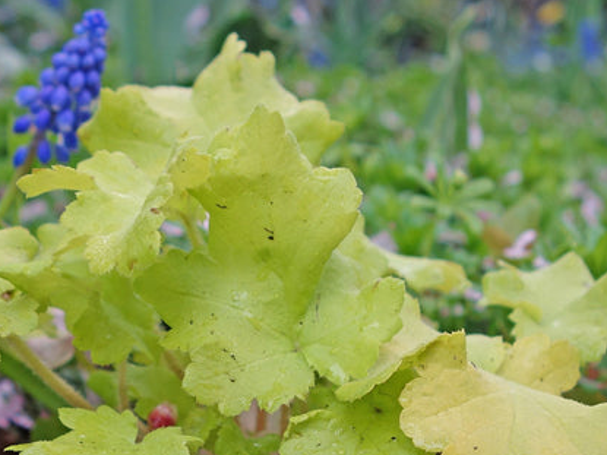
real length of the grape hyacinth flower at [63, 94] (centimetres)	4.8
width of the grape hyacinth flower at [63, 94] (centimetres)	2.1
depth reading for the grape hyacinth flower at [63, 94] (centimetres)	36.6
